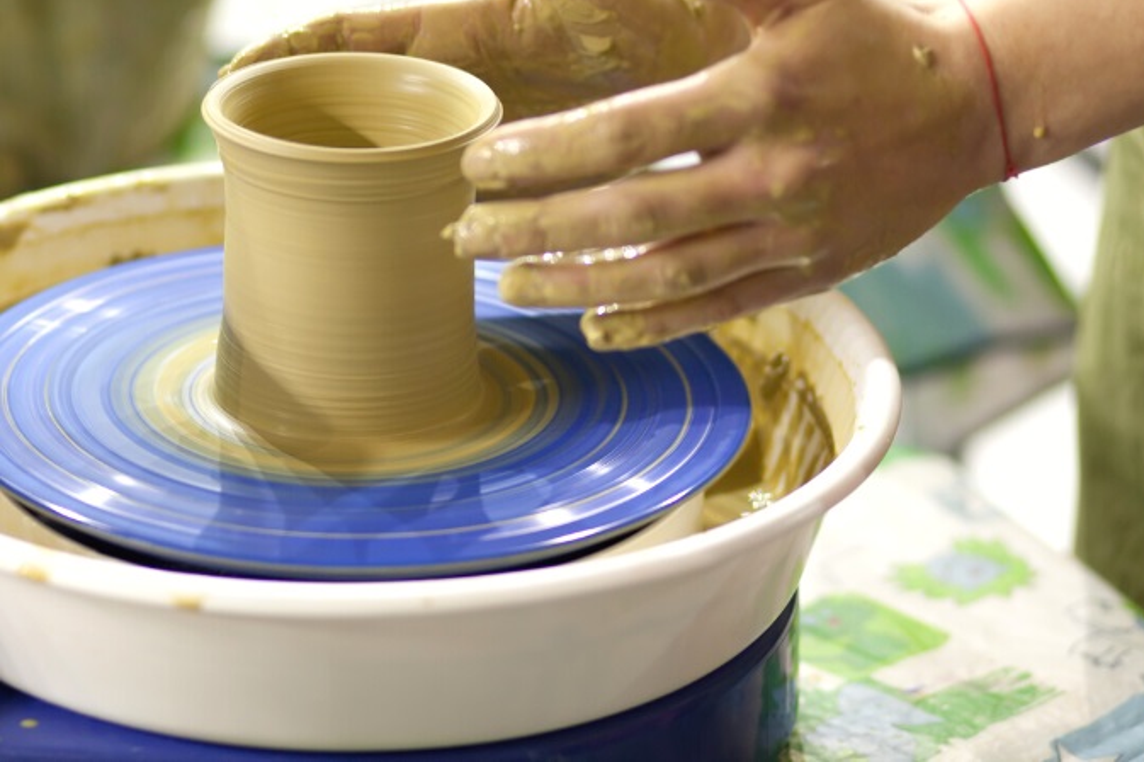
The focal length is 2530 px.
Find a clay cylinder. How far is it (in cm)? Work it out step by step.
Position in the image: (347, 250)
Edges: (347, 53), (347, 468)
Span in pixels = 468 − 53 = 415 px
Real span ≈ 13.2 cm
Distance = focal length × real span / span in pixels = 2530 × 13.2 / 415 = 80.5 cm
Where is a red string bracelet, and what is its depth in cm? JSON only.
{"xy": [993, 87], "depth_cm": 76.6}
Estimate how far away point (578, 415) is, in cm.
84.3
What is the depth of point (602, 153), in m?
0.717
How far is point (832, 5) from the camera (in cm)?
73.9
